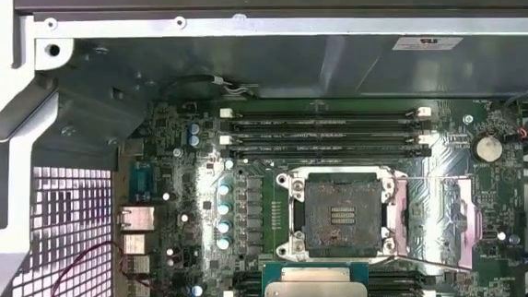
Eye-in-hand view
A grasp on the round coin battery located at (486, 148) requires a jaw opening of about 2.3 centimetres.
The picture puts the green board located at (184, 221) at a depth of 28.7 centimetres.
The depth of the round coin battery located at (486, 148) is 28.1 centimetres.
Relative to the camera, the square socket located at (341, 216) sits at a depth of 28.4 centimetres.
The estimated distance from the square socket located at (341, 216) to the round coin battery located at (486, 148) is 12.4 centimetres.
